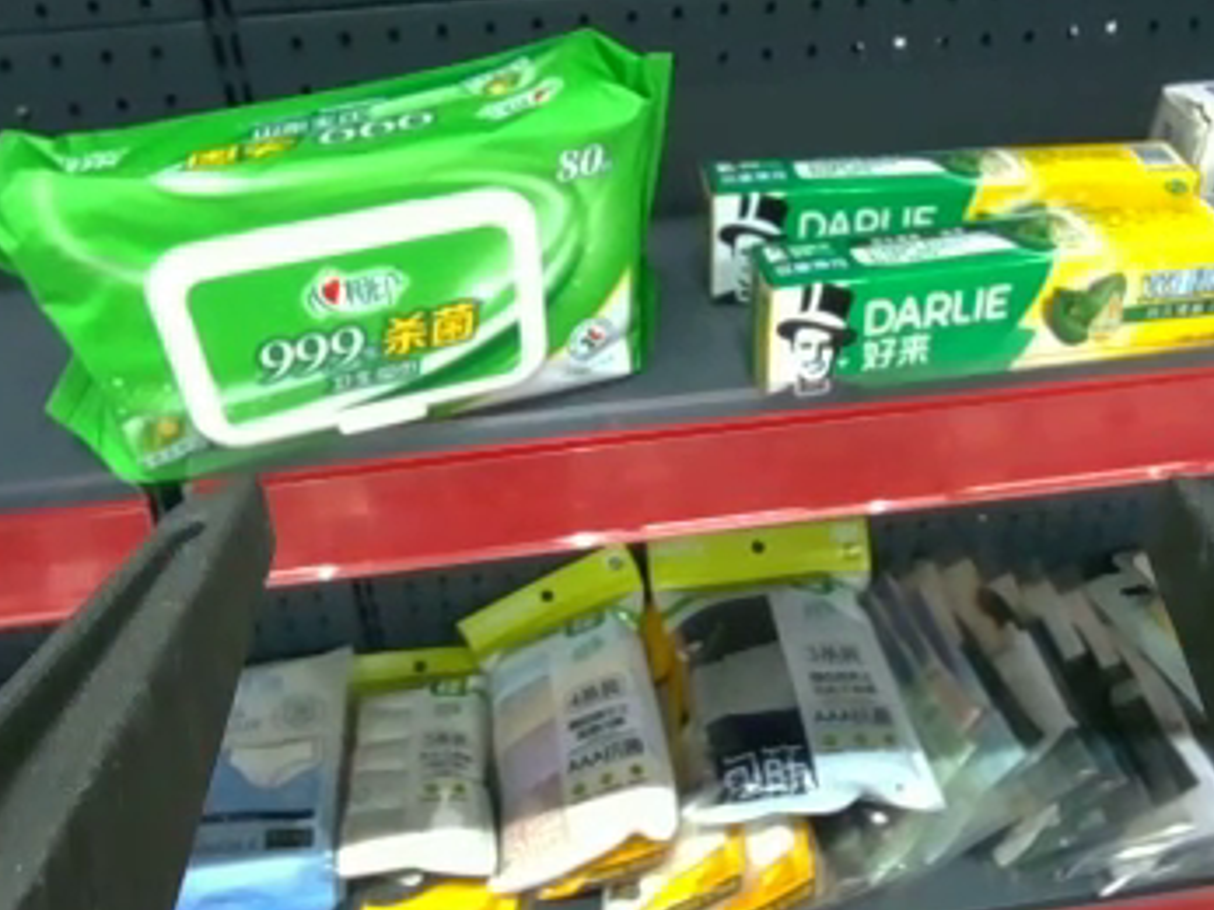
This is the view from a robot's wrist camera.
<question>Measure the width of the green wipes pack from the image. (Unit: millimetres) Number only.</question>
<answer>106</answer>
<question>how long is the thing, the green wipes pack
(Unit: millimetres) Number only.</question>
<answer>189</answer>
